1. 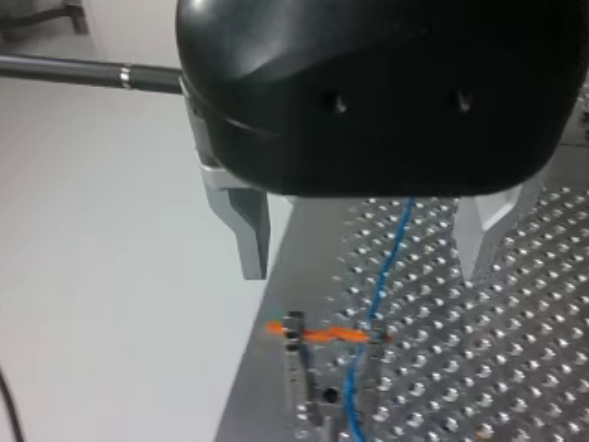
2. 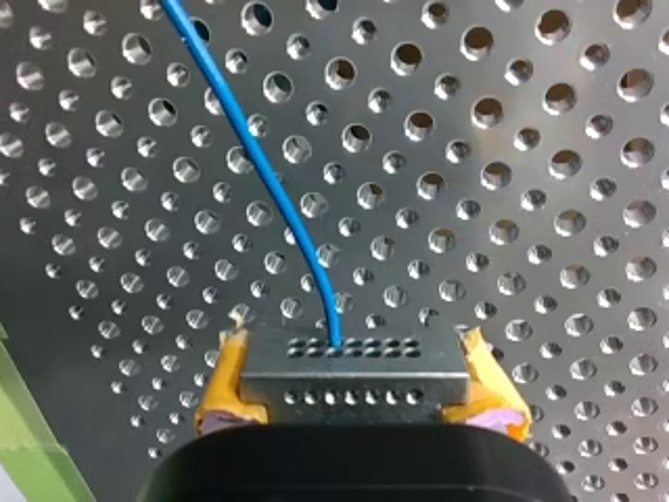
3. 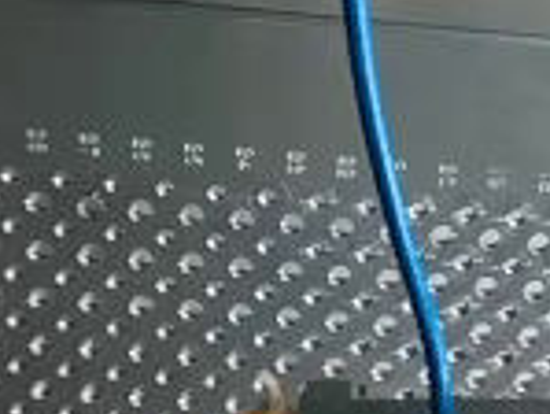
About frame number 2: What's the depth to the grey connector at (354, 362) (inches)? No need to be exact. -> 4 in or so.
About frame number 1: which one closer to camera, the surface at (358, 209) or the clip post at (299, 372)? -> The clip post at (299, 372) is in front.
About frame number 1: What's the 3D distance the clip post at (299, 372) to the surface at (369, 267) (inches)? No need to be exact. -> approx 9 in
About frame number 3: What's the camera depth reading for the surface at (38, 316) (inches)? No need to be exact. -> It's about 19 in away.
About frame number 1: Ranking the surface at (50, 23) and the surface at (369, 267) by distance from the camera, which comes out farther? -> Farther: the surface at (50, 23)
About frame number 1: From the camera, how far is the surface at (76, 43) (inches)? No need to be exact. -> Depth: 83 in.
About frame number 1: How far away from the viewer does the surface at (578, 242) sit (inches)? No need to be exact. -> Roughly 17 in from the viewpoint.
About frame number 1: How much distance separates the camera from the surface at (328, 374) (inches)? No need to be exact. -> Somewhere near 14 in.
